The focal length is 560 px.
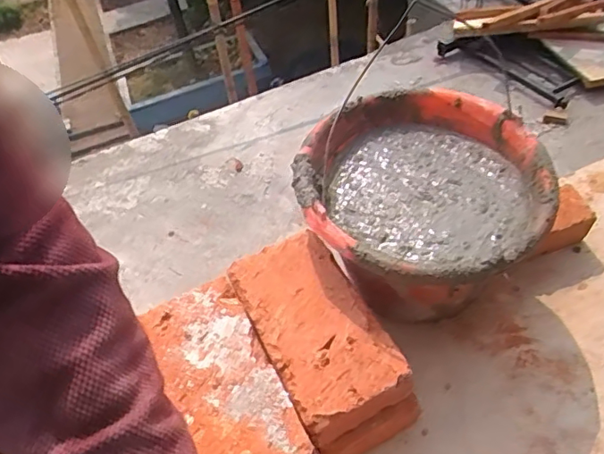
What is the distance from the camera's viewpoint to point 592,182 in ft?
2.305

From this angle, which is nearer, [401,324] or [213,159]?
[401,324]

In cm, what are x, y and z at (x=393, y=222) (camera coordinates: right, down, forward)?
(8.8, -0.5, 53.5)

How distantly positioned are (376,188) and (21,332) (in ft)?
1.357

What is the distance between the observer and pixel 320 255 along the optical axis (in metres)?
0.554

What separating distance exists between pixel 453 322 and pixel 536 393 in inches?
4.10

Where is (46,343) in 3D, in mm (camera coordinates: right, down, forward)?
(-97, 44, 212)

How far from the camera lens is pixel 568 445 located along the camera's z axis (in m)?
0.513

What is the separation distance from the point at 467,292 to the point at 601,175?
302 millimetres

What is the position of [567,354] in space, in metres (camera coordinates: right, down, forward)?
(0.268, 0.128, 0.564)

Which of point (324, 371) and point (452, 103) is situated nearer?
point (324, 371)

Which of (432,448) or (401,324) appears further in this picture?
(401,324)

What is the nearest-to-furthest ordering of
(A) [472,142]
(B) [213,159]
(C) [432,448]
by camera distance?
(C) [432,448], (A) [472,142], (B) [213,159]

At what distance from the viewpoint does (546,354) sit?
22.37 inches

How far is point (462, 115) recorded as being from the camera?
1.938 feet

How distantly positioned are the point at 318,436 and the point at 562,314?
303mm

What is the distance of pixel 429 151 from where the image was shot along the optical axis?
59.3cm

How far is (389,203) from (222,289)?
0.185m

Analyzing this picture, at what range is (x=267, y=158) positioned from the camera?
2.798m

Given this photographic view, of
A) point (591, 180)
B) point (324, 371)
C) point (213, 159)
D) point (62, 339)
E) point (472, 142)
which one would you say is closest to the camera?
point (62, 339)

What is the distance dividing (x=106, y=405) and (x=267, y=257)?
34.7 centimetres

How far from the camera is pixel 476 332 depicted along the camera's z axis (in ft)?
1.933

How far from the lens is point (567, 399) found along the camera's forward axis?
1.764 ft
